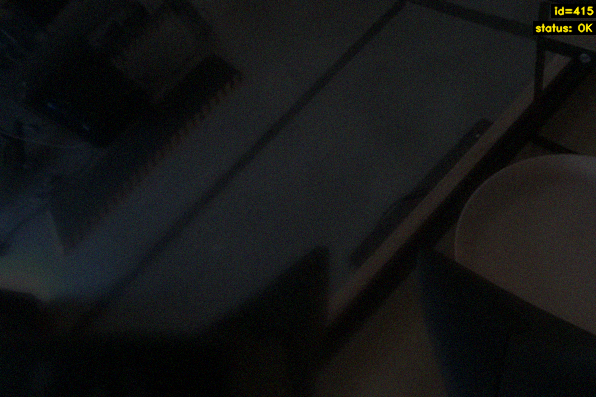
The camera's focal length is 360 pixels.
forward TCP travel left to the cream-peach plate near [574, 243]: 19.7cm
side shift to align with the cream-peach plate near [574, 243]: right 19.9cm
